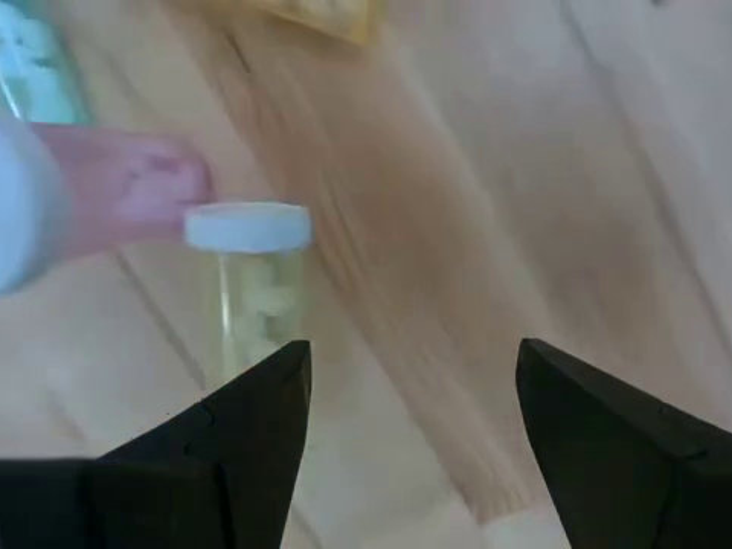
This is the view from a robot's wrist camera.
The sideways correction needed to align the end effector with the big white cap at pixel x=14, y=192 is 6 centimetres to the left.
